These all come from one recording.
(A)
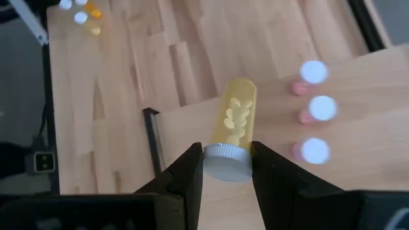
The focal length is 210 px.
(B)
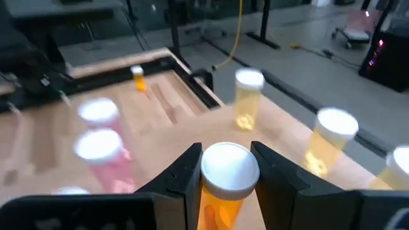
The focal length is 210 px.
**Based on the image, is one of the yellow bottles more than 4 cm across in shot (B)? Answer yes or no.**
No

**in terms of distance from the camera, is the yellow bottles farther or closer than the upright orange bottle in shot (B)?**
Farther

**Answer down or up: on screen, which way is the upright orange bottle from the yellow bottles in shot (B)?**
Down

